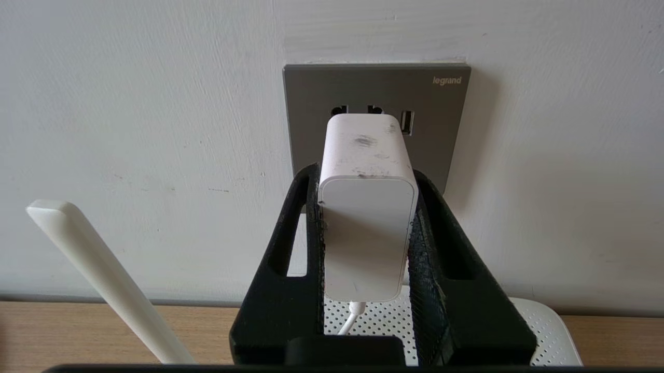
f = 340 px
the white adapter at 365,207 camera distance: 10.3 cm
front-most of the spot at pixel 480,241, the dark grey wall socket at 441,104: the dark grey wall socket at 441,104
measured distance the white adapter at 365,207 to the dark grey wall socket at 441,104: 8.1 cm
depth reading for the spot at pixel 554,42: 14.5 cm
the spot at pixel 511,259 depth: 22.6 cm
